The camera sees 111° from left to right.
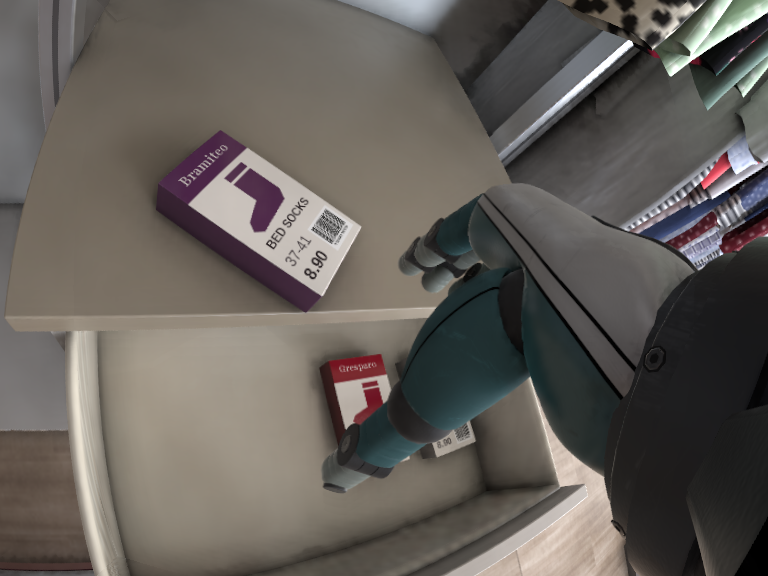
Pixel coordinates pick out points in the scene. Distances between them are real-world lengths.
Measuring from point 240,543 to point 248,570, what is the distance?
0.030 meters

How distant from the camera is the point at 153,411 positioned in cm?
33.2

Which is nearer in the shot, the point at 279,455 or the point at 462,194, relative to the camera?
the point at 279,455

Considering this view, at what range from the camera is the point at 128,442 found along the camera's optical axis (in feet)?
1.002

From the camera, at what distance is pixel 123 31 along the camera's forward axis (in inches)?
11.06

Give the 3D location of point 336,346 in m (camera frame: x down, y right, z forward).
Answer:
(0.071, -0.058, 0.475)

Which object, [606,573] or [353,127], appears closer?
[353,127]

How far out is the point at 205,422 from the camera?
0.356m

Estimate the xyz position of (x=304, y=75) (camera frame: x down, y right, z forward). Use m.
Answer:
(-0.233, -0.087, 0.385)

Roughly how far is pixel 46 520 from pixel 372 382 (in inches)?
31.32

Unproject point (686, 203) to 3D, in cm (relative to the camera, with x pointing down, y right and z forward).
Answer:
(-11.8, 42.2, 43.0)

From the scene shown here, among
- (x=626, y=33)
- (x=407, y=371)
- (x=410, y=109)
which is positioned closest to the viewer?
(x=407, y=371)

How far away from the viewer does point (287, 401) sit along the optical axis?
41.3 cm

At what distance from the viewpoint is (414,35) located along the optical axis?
1.954 feet

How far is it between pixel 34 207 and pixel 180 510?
0.294 metres

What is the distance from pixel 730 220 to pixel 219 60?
2.196 feet

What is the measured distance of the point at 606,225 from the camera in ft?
0.293

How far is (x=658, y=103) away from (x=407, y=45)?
0.391m

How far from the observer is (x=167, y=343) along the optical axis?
36.9 centimetres

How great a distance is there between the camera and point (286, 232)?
252 millimetres

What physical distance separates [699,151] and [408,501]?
557 mm

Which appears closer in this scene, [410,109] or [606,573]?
[410,109]

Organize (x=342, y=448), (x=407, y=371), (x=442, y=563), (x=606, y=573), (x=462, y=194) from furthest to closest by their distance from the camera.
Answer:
(x=606, y=573) → (x=462, y=194) → (x=442, y=563) → (x=342, y=448) → (x=407, y=371)
